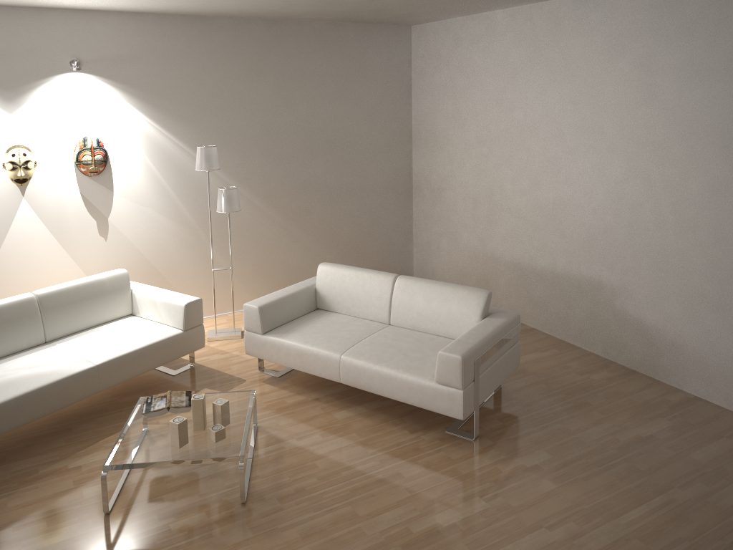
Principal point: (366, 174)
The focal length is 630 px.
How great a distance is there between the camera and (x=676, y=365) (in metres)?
4.36

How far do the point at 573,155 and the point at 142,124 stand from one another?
3.65m

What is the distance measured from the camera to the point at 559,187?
16.9ft

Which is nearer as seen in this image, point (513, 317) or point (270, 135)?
point (513, 317)

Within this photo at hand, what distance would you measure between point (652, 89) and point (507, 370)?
217cm

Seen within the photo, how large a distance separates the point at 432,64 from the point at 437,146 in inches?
33.4

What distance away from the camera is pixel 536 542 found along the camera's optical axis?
289 centimetres

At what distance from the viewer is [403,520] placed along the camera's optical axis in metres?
3.05

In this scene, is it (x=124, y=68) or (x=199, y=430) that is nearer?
(x=199, y=430)

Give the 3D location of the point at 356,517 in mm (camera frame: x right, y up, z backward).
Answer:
(-51, -1687, -3087)

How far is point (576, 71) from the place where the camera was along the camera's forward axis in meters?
4.91

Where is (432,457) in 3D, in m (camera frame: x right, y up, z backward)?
(0.38, -1.62, -3.59)

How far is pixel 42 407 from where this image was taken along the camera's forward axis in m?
3.72

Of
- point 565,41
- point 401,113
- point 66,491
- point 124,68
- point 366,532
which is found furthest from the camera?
point 401,113

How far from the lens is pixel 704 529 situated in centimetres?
296

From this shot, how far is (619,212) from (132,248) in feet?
13.3

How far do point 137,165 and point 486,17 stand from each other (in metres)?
3.40

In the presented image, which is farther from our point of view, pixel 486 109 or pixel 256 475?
pixel 486 109

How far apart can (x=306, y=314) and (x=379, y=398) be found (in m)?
0.91

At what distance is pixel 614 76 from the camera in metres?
4.62

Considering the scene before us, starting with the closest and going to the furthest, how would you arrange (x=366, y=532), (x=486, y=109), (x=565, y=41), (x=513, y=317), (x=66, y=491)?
(x=366, y=532) < (x=66, y=491) < (x=513, y=317) < (x=565, y=41) < (x=486, y=109)

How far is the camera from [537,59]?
5255 mm

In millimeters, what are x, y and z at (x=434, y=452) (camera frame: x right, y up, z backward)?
(393, -1610, -3638)
